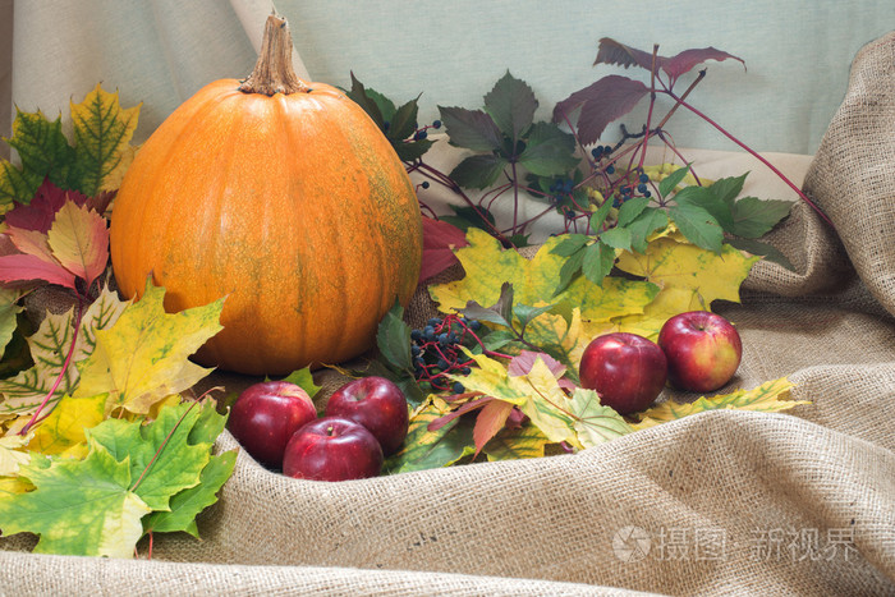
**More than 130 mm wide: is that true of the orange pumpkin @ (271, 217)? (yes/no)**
yes

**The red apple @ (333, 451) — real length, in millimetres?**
63 mm

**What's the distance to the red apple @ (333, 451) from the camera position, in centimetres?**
75.4 cm

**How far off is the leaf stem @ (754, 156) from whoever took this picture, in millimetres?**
1079 mm

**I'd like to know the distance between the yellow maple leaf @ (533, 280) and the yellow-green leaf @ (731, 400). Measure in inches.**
8.5 in

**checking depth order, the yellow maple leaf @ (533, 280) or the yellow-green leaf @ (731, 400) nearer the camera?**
the yellow-green leaf

